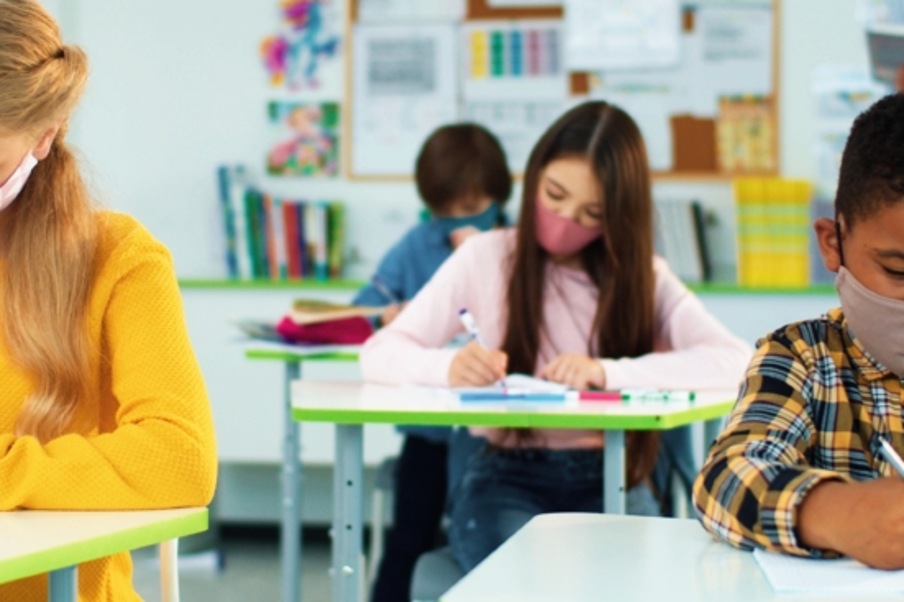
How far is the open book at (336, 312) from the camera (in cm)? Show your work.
Opposite edges: (287, 312), (383, 312)
Physical span parallel to the image plane ≈ 22.2 cm
Span in the image = 383 - 287 = 96 px
Focal length ≈ 1380 px
Depth = focal length × physical span / span in the image = 1380 × 22.2 / 96 = 319.1 cm
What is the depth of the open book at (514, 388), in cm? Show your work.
Opposite edges: (454, 390), (573, 390)
Physical span parallel to the image plane ≈ 20.3 cm
Span in the image = 573 - 454 = 119 px
Depth = focal length × physical span / span in the image = 1380 × 20.3 / 119 = 235.4 cm
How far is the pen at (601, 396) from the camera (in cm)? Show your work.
Opposite edges: (578, 395), (623, 396)
Physical span parallel to the image plane ≈ 7.5 cm
Span in the image = √((623 - 578)² + (396 - 395)²) = 45 px
Depth = focal length × physical span / span in the image = 1380 × 7.5 / 45 = 230.0 cm
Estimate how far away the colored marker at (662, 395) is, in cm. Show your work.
Opposite edges: (621, 396), (695, 396)
Physical span parallel to the image plane ≈ 12.5 cm
Span in the image = 695 - 621 = 74 px
Depth = focal length × physical span / span in the image = 1380 × 12.5 / 74 = 233.1 cm
